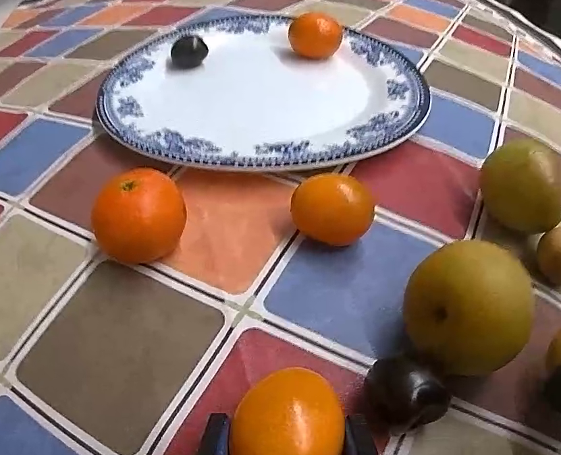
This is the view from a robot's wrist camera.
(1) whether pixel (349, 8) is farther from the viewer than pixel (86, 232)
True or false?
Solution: True.
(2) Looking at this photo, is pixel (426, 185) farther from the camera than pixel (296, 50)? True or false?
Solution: False.
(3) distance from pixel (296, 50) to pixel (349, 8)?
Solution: 170 mm.
